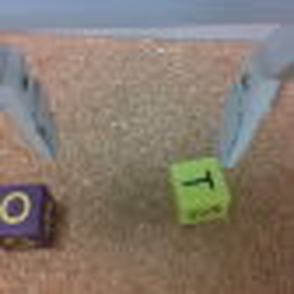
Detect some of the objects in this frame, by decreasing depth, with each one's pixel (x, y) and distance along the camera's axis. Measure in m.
- yellow-green letter cube: [201, 190]; 0.252 m
- purple letter cube: [26, 211]; 0.242 m

